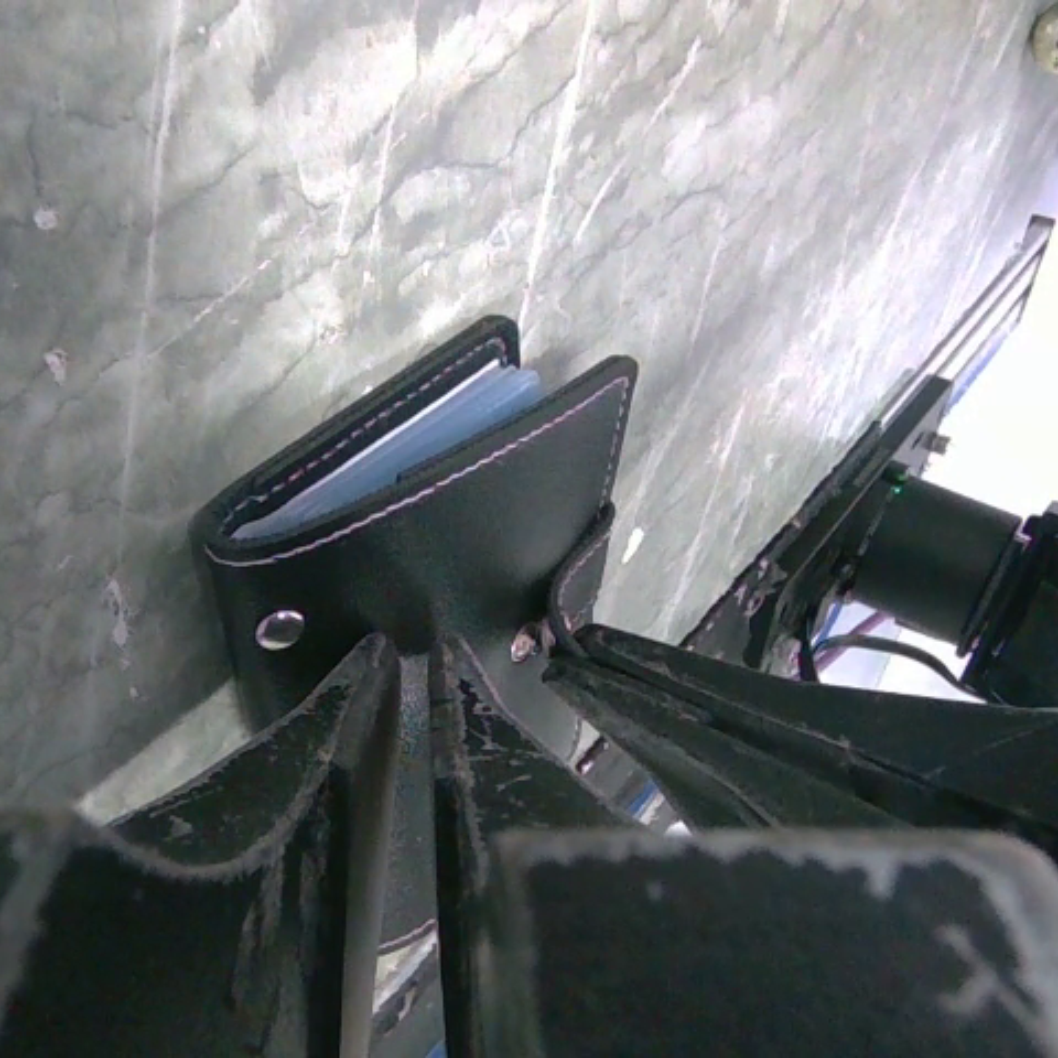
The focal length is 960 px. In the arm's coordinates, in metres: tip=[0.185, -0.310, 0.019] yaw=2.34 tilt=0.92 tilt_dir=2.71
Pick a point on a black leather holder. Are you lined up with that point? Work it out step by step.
Black leather holder: pixel (466, 552)
Spot straight below the gripper: (331, 602)
Offset right in the image: about 0.012 m
Offset up in the image: about 0.012 m
Image right, in the arm's axes = (cos(yaw), sin(yaw)) = (cos(2.34), sin(2.34)) = (-0.696, 0.718)
Image up, in the arm's axes = (-sin(yaw), cos(yaw)) = (-0.718, -0.696)
Move = offset right * image right + offset up * image up = 0.012 * (-0.696, 0.718) + 0.012 * (-0.718, -0.696) = (-0.017, 0.000) m
Goal = tip + move = (0.185, -0.310) + (-0.017, 0.000) = (0.168, -0.310) m
Length of the move = sqrt((-0.017)^2 + 0.000^2) = 0.017 m
Lined up (within 0.02 m)? 0.017 < 0.02, so yes
